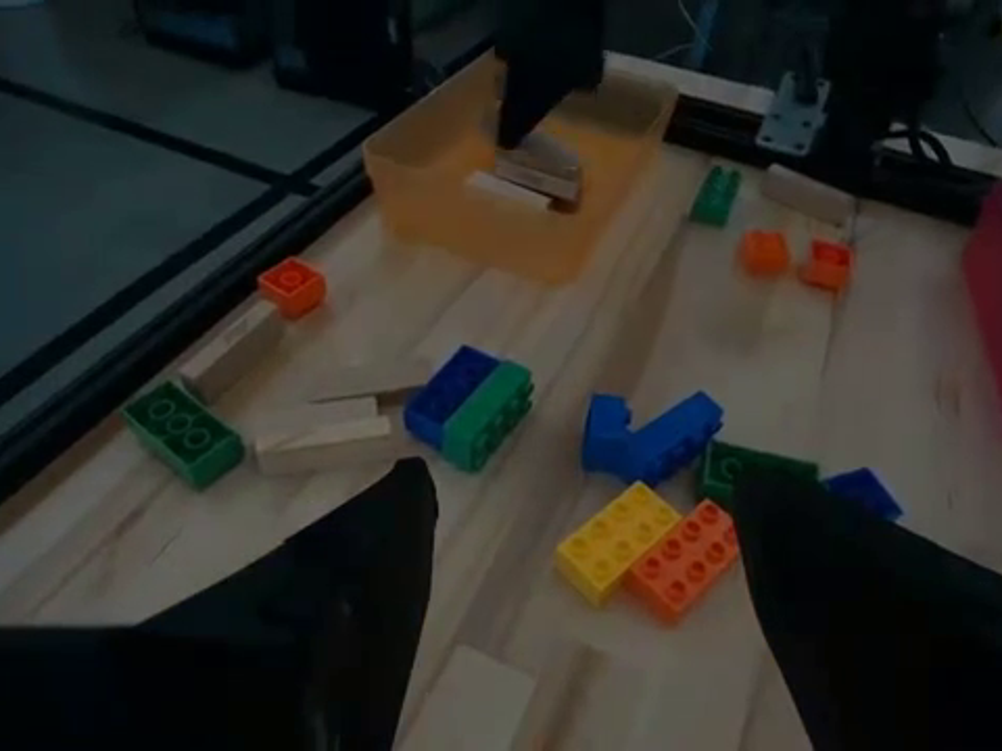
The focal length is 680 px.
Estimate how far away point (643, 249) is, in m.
0.551
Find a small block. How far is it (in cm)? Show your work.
Pixel: (293, 288)
Endpoints: (274, 267), (314, 307)
Apparent size = sqrt((314 - 274)^2 + (307 - 267)^2) = 57 px
Physical size ≈ 4.0 cm
Depth = focal length * physical size / apparent size = 680 * 4.0 / 57 = 47.7 cm
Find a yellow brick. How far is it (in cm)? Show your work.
Pixel: (623, 530)
Endpoints: (593, 518), (636, 560)
Apparent size = sqrt((636 - 593)^2 + (560 - 518)^2) = 60 px
Physical size ≈ 3.0 cm
Depth = focal length * physical size / apparent size = 680 * 3.0 / 60 = 34.0 cm
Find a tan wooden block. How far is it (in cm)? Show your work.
Pixel: (243, 345)
Endpoints: (191, 389), (277, 313)
Apparent size = sqrt((277 - 191)^2 + (389 - 313)^2) = 115 px
Physical size ≈ 7.3 cm
Depth = focal length * physical size / apparent size = 680 * 7.3 / 115 = 43.2 cm
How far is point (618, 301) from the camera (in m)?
0.505
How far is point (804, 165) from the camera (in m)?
0.640
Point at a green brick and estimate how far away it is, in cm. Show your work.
Pixel: (178, 428)
Endpoints: (162, 457), (205, 409)
Apparent size = sqrt((205 - 162)^2 + (457 - 409)^2) = 64 px
Physical size ≈ 3.4 cm
Depth = focal length * physical size / apparent size = 680 * 3.4 / 64 = 36.1 cm
